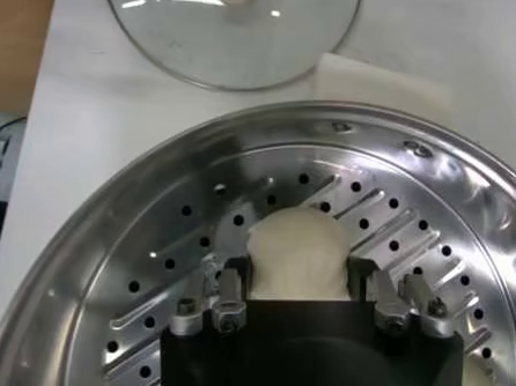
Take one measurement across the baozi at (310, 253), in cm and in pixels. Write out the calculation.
Real span ~ 6.1 cm
Endpoints: (249, 253), (348, 253)
Span in the image = 348 - 249 = 99 px
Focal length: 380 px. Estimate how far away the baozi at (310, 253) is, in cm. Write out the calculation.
Depth = focal length * real span / span in the image = 380 * 6.1 / 99 = 23.4 cm
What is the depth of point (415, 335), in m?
0.147
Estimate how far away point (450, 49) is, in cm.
43.2
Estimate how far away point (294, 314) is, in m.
0.157
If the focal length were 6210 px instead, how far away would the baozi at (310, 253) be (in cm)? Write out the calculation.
Depth = focal length * real span / span in the image = 6210 * 6.1 / 99 = 382.6 cm
